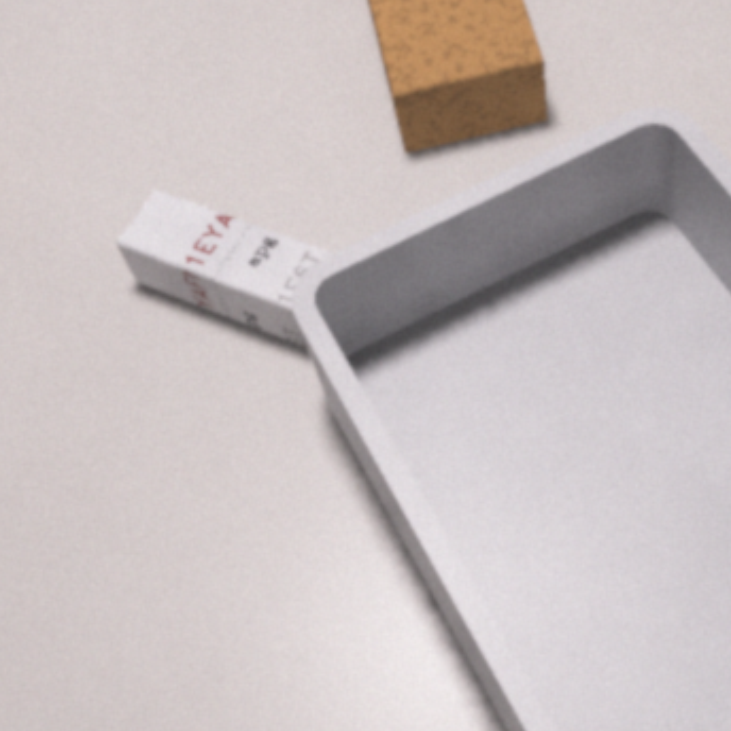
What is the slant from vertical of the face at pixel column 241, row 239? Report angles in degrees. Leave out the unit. 90
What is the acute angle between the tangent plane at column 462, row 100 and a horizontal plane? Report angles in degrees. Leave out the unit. 90
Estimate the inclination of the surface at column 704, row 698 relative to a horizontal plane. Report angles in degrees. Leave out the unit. 0
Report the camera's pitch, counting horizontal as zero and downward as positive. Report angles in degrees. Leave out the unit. 57
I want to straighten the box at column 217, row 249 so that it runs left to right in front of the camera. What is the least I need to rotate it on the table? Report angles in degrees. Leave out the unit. 29
